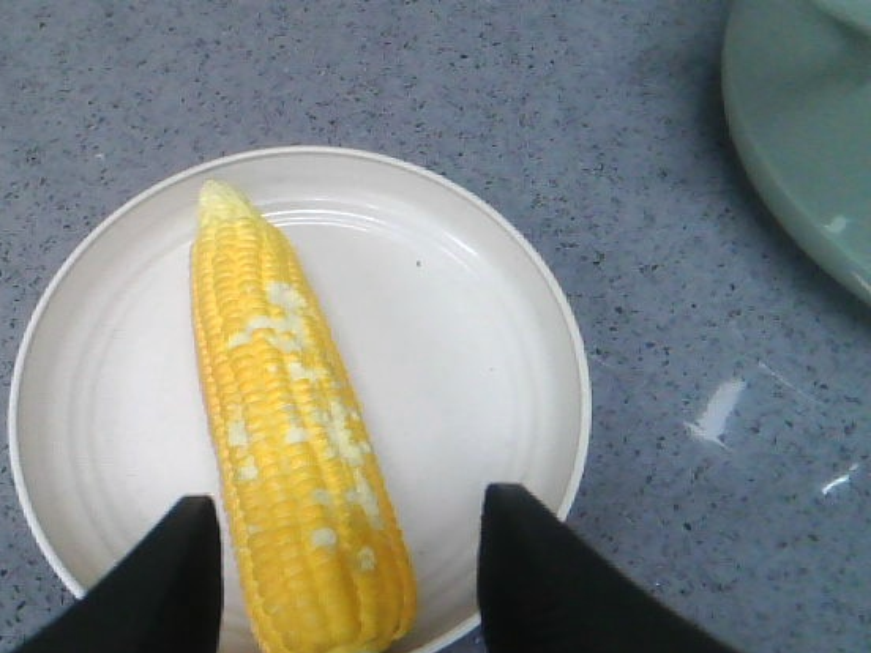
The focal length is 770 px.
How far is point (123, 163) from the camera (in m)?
0.333
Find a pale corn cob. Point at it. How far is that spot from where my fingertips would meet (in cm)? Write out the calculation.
Where the fingertips would meet: pixel (349, 539), depth ≈ 12.0 cm
Pale corn cob: pixel (319, 544), depth ≈ 20.5 cm
Ahead = object depth − fingertip depth = 20.5 − 12.0 = 8.5 cm
Right of the fingertips ≈ -0.8 cm
Down from the fingertips ≈ 2.3 cm
Total distance = √(ahead² + right² + down²) = √(8.5² + (-0.8)² + 2.3²) = 8.8 cm
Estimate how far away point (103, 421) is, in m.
0.269
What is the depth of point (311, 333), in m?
0.250
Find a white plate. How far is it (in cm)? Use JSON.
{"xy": [448, 314], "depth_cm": 28.8}
